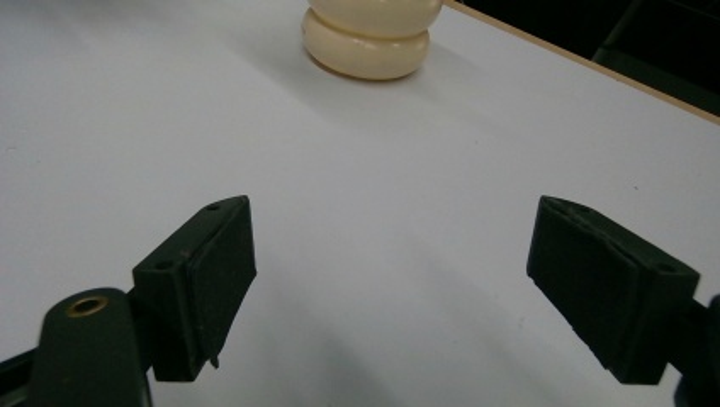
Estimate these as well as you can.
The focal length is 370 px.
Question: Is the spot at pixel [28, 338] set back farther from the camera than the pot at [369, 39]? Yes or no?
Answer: No

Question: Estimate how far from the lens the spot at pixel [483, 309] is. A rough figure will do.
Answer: The depth is 16 cm.

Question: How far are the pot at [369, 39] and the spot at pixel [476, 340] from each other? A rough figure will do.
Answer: Around 21 cm, point to point.

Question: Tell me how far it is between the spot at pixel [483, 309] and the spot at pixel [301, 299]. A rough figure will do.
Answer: approx 8 cm

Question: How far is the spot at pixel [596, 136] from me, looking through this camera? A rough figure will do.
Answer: Its depth is about 28 cm.

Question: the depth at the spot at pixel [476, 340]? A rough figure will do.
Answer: The camera is 15 cm from the spot at pixel [476, 340].

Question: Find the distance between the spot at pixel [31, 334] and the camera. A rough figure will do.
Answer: It's about 13 cm away.

